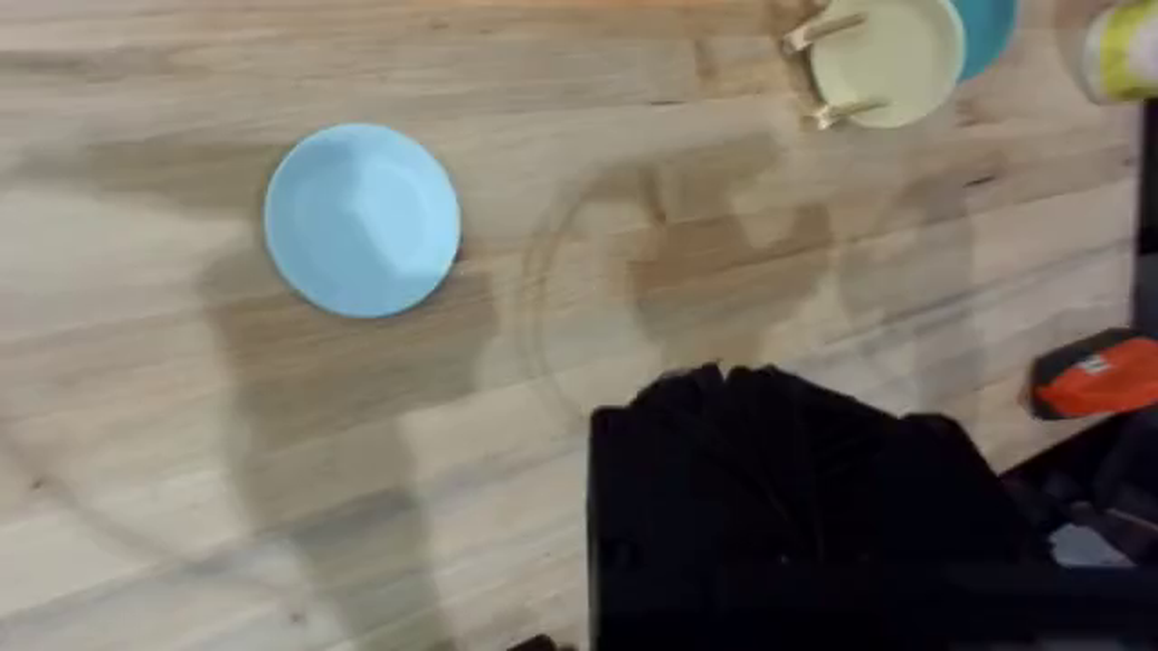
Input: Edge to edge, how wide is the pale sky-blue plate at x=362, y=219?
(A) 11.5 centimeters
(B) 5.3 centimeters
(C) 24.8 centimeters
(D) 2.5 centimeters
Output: (A)
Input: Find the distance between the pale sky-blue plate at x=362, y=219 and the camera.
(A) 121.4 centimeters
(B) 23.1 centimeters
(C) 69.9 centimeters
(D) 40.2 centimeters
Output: (D)
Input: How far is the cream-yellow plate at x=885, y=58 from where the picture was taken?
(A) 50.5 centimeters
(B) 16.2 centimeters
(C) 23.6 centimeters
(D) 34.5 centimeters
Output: (A)
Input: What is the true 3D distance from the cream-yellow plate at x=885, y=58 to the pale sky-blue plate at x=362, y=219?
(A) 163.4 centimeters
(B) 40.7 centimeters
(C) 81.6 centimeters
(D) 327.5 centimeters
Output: (B)
